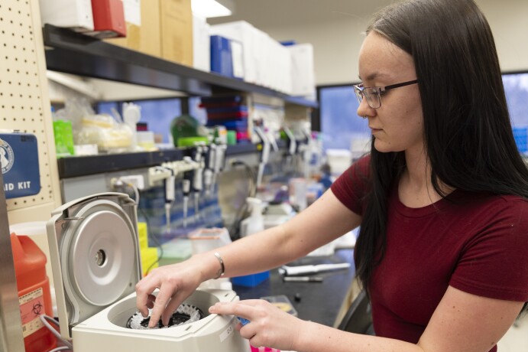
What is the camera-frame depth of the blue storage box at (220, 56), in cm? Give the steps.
Edges: (220, 36), (222, 75)
Real size across the view ~ 20.2 cm
Apparent size = sqrt((222 - 220)**2 + (75 - 36)**2) = 39 px
Focal length ~ 400 px
Depth = focal length * real size / apparent size = 400 * 20.2 / 39 = 207.2 cm
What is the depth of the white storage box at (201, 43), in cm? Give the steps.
Edges: (201, 17), (201, 70)
Real size across the view ~ 25.3 cm
Apparent size = 70 - 17 = 53 px
Depth = focal length * real size / apparent size = 400 * 25.3 / 53 = 190.9 cm
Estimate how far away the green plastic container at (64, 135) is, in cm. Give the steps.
Edges: (61, 119), (65, 155)
Real size across the view ~ 10.9 cm
Apparent size = sqrt((65 - 61)**2 + (155 - 119)**2) = 36 px
Depth = focal length * real size / apparent size = 400 * 10.9 / 36 = 121.1 cm
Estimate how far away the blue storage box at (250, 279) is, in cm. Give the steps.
Edges: (231, 283), (269, 276)
Real size across the view ~ 16.1 cm
Apparent size = sqrt((269 - 231)**2 + (283 - 276)**2) = 39 px
Depth = focal length * real size / apparent size = 400 * 16.1 / 39 = 165.1 cm
